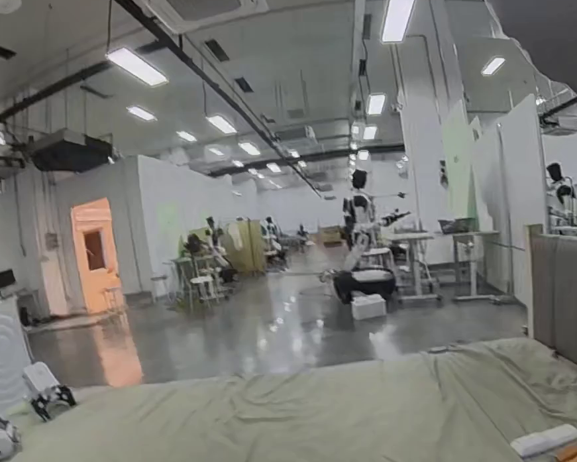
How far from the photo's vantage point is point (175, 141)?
788.3cm

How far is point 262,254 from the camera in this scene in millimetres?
7372

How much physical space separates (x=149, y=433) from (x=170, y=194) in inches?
283.57

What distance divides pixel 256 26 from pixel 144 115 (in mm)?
2876

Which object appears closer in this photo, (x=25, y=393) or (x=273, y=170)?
(x=25, y=393)

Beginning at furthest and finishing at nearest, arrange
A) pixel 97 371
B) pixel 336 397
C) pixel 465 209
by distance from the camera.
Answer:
1. pixel 465 209
2. pixel 97 371
3. pixel 336 397

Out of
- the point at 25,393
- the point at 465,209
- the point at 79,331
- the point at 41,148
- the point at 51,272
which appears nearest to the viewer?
the point at 25,393

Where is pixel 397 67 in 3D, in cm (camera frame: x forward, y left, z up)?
(609.6, -176.7, 290.9)

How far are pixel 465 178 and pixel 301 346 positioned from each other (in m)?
2.508

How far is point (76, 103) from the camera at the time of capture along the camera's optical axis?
22.388 ft

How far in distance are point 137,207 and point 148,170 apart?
2.557 ft

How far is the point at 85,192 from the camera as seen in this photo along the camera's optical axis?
7.257 meters

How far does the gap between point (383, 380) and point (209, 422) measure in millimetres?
494

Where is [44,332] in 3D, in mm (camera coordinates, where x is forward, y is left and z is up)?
(5787, 4459, -1545)

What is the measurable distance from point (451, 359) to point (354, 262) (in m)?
3.336

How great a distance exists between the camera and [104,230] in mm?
7247

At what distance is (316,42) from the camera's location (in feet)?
23.994

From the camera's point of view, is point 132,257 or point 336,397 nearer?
point 336,397

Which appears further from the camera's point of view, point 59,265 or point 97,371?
point 59,265

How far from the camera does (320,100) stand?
790.8cm

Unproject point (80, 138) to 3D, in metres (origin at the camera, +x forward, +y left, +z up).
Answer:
(6.451, 3.895, 1.895)

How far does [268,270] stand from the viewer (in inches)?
290.45

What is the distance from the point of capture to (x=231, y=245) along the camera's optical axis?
24.466 feet
